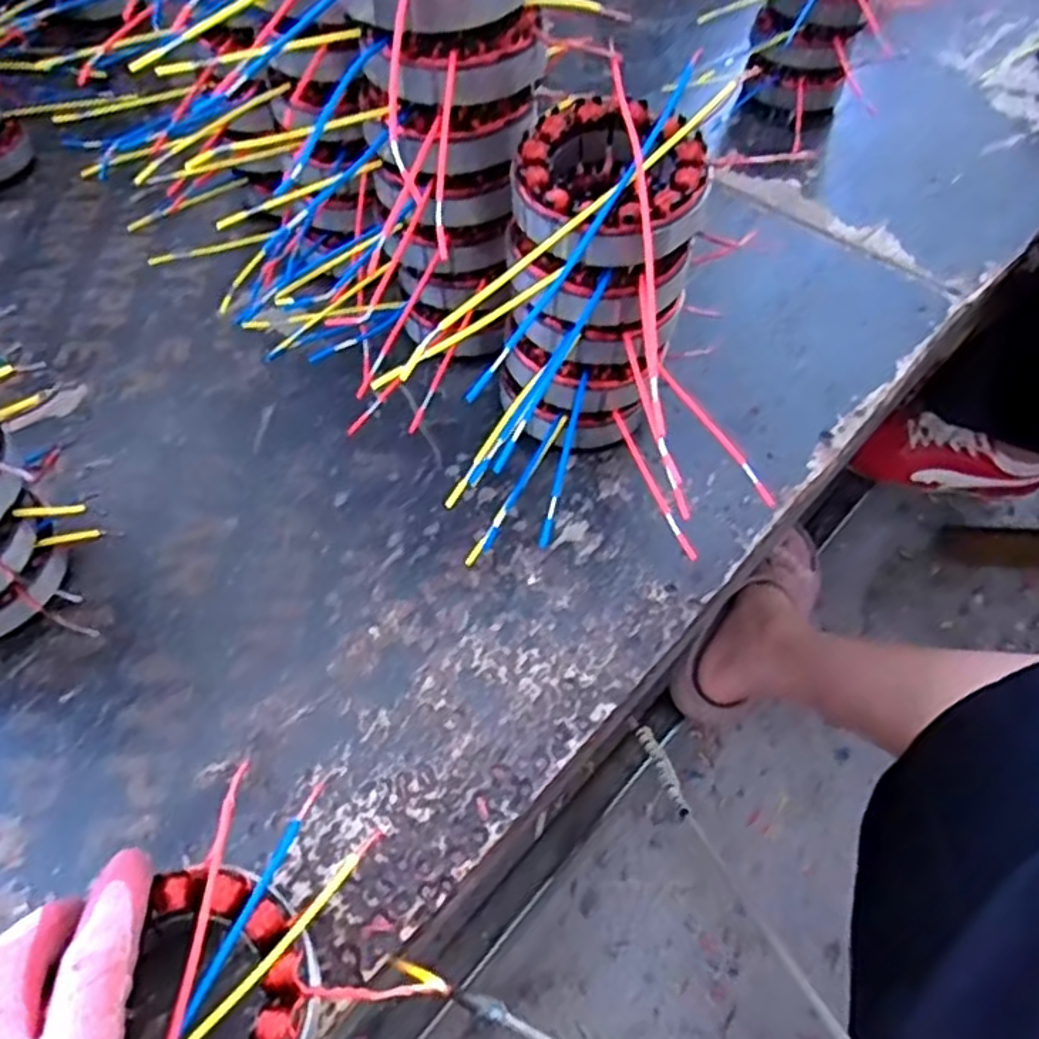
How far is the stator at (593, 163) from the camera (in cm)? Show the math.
Edge pixels: (511, 182), (707, 182)
Real size ≈ 8.6 cm
Size in pixels = 707 − 511 = 196 px
Focal length ≈ 820 px
Depth = focal length × real size ÷ size in pixels = 820 × 8.6 ÷ 196 = 36.0 cm
